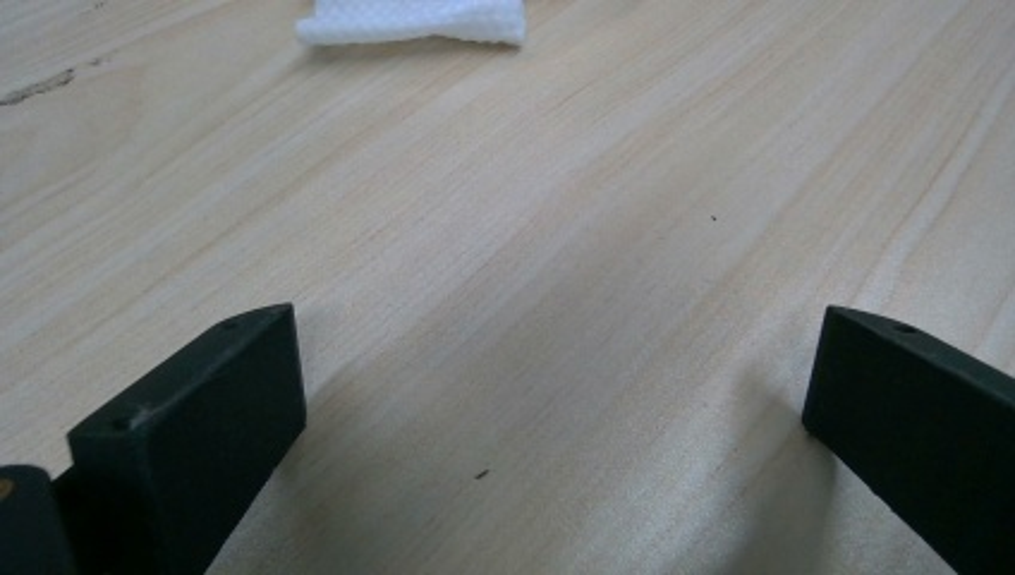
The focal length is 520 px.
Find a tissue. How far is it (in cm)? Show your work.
Position in the image: (412, 22)
Edges: (298, 22), (525, 22)
Span in the image = 525 - 298 = 227 px
Real span ≈ 5.8 cm
Distance = focal length × real span / span in the image = 520 × 5.8 / 227 = 13.3 cm
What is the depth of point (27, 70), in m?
0.138
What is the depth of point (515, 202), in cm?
11.9
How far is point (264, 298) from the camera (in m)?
0.108
